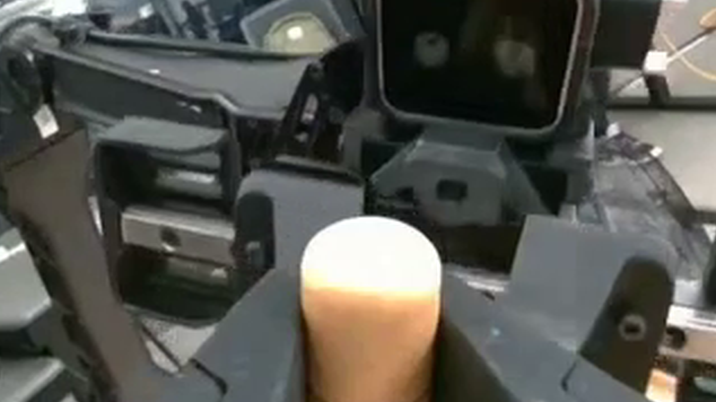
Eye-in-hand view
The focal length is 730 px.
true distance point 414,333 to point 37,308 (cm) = 101.4
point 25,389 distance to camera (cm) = 95.2
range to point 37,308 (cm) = 98.6
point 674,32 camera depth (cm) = 414.7
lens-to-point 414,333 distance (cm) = 8.7
